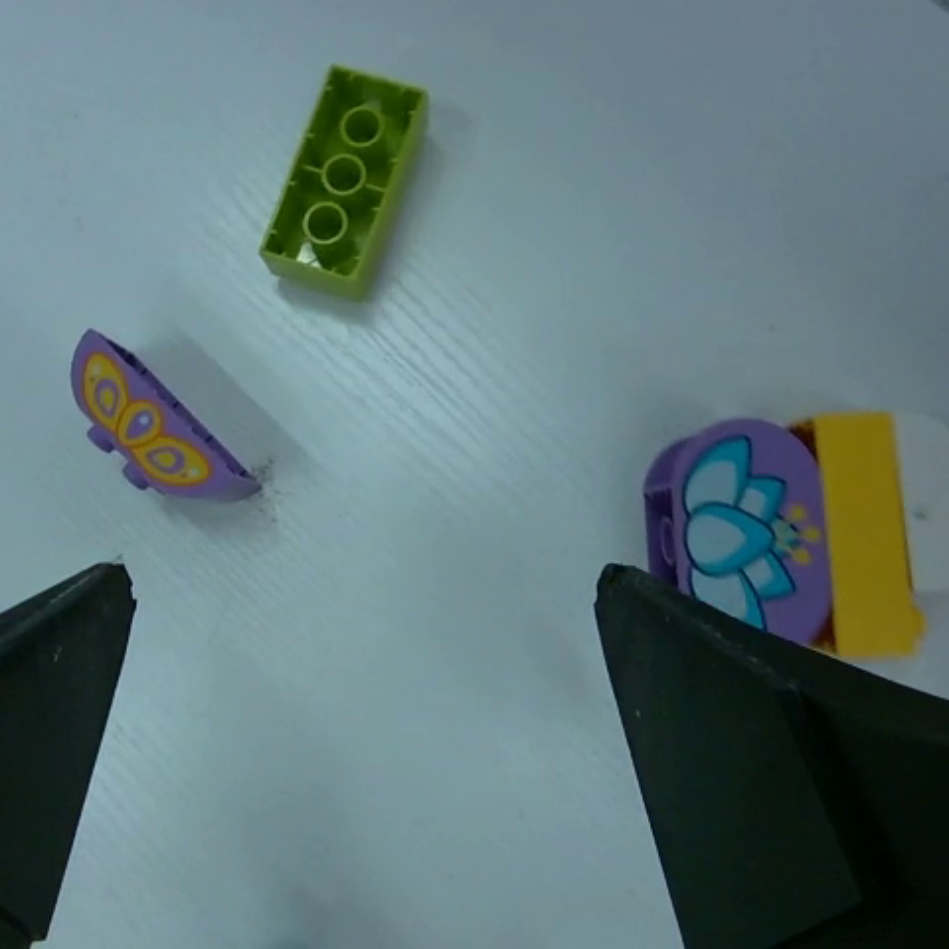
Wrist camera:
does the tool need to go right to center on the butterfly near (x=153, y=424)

no

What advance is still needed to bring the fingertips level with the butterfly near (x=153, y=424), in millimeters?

Roughly 73mm.

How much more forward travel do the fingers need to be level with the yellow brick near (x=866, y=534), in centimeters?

The yellow brick near (x=866, y=534) is 3.7cm ahead.

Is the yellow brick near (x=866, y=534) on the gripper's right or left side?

I'm going with right.

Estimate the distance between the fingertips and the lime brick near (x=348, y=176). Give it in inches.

Around 5.7in, I'd say.

